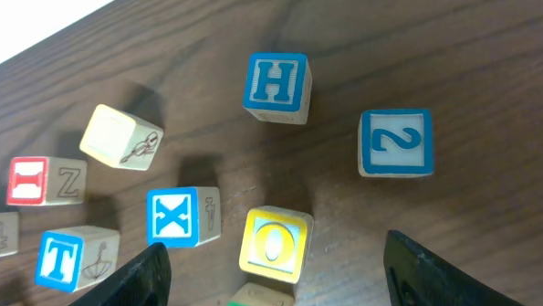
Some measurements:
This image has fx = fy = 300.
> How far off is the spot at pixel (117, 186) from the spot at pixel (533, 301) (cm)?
24.6
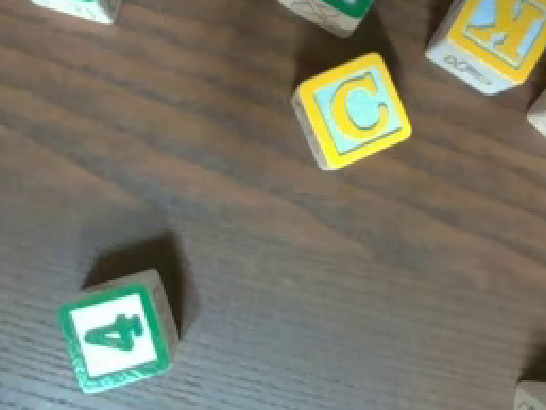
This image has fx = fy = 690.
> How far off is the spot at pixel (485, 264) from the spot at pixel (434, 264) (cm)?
1.9
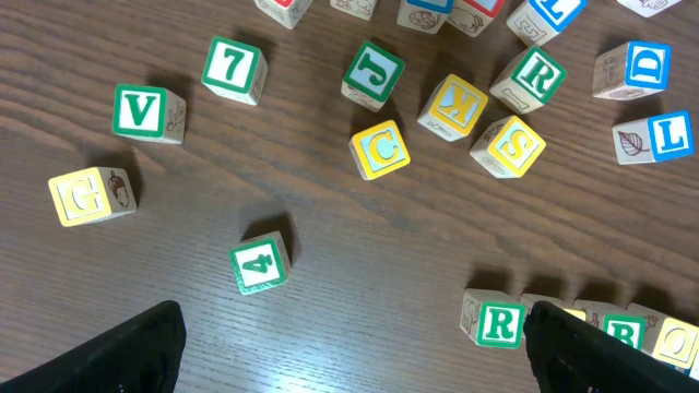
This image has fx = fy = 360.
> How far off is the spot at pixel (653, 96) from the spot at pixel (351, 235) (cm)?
25.3
